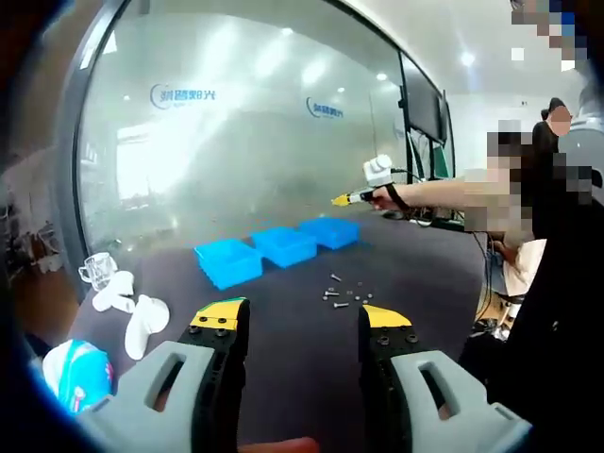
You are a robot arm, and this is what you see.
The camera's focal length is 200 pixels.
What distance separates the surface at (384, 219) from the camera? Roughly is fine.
about 0.87 m
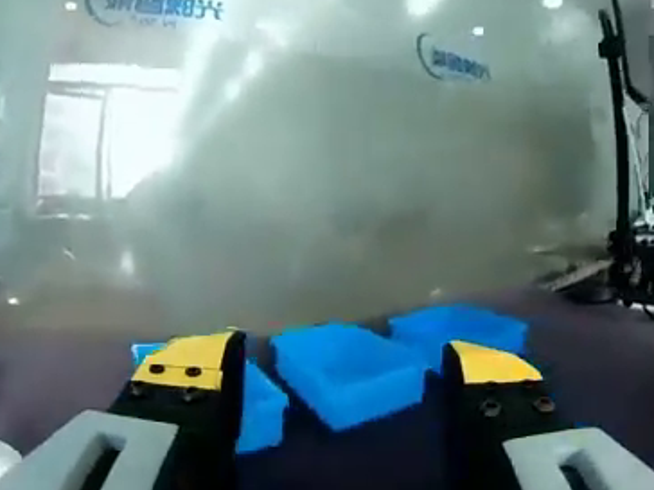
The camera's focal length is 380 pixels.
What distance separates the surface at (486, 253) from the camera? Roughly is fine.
about 0.86 m
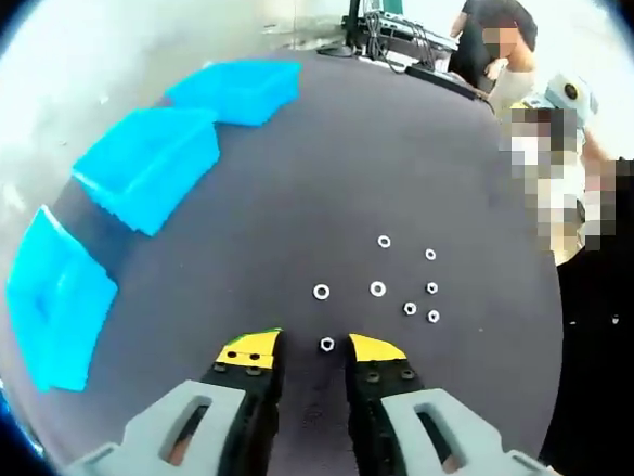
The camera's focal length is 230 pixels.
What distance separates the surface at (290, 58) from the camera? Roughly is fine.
about 0.44 m
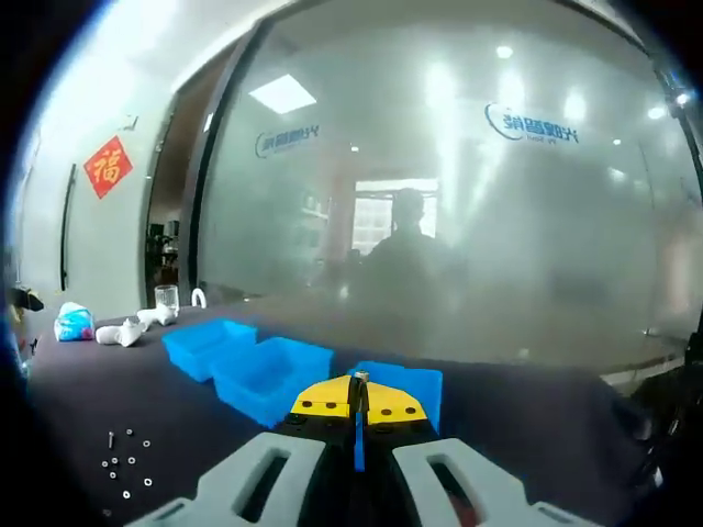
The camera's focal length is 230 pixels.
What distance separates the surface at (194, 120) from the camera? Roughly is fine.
about 1.02 m
